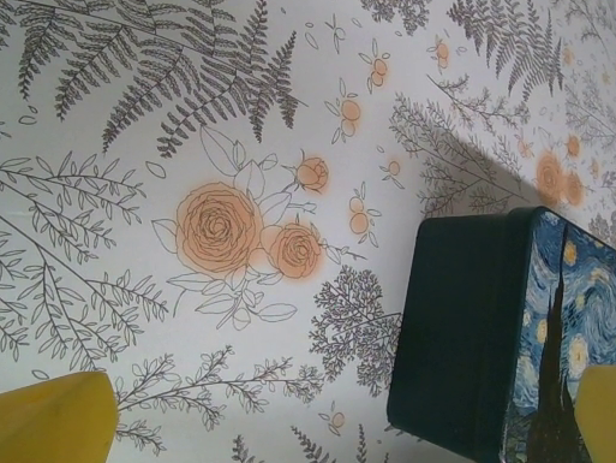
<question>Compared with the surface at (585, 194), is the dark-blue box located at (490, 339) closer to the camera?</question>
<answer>Yes</answer>
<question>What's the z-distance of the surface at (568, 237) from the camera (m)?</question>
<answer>0.236m</answer>
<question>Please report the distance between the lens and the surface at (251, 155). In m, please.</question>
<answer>0.218m</answer>
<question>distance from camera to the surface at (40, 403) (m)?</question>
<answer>0.080m</answer>
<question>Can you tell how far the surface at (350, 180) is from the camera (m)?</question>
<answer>0.250m</answer>
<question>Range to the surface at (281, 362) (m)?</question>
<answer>0.223m</answer>
